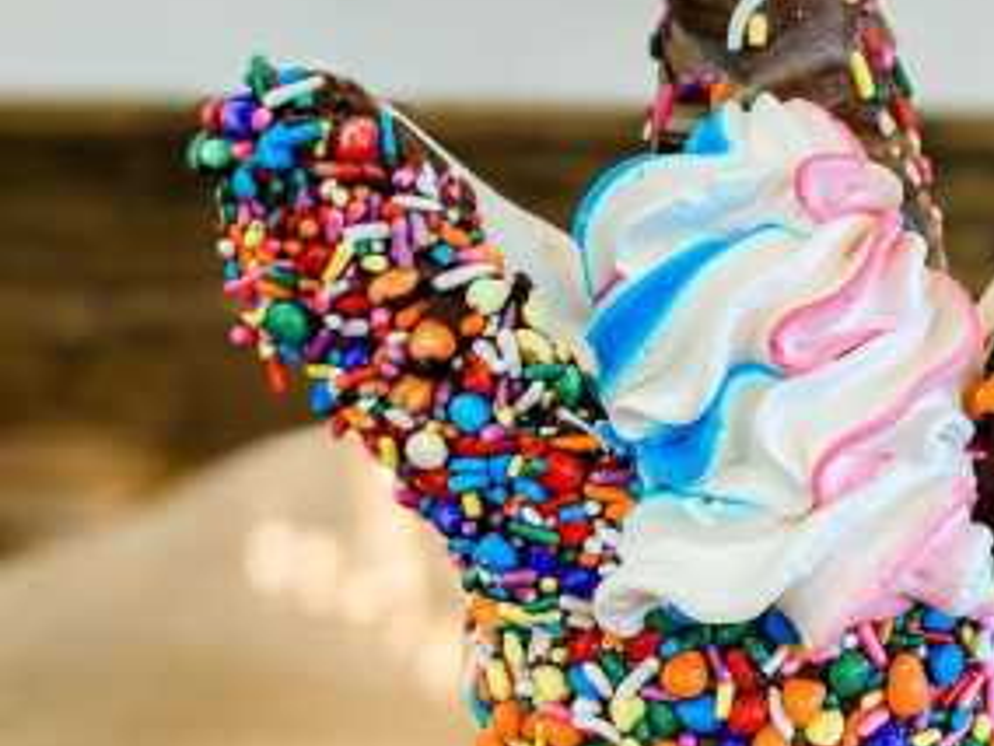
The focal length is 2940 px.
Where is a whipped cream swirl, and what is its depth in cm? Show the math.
Location: (778, 383)
Endpoints: (715, 117), (841, 635)
Size in pixels = √((841 - 715)² + (635 - 117)²) = 533 px
Actual size ≈ 7.8 cm
Distance = focal length · actual size / size in pixels = 2940 · 7.8 / 533 = 43.0 cm
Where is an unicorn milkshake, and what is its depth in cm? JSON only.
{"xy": [768, 614], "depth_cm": 43.6}
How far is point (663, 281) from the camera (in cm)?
42.8
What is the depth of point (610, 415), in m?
0.433
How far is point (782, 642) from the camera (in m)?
0.436
